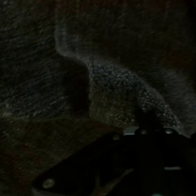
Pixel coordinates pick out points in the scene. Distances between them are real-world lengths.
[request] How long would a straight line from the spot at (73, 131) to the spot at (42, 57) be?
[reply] 8.8 cm.
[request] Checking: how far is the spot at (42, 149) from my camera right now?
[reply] 23.5 cm.
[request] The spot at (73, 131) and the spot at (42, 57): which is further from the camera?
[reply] The spot at (73, 131).
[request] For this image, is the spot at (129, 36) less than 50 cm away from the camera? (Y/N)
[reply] Y.
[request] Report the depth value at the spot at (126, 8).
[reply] 19.2 cm.
